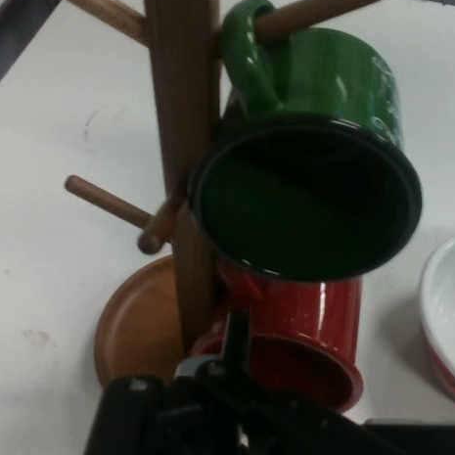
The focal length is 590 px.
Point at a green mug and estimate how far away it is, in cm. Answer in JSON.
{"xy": [305, 195], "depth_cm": 28.3}
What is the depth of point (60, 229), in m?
0.50
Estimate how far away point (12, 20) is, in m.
0.79
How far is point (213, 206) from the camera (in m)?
0.25
